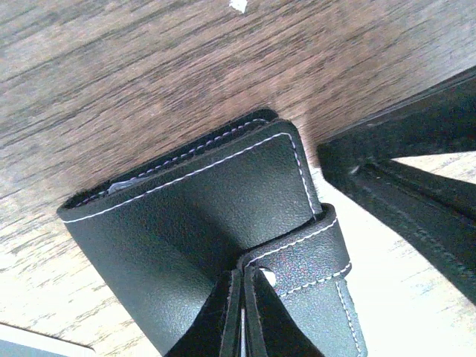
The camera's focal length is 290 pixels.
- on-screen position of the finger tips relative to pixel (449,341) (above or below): Above
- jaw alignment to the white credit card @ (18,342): Left 8 cm, down 2 cm
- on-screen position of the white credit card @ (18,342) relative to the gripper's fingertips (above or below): Below
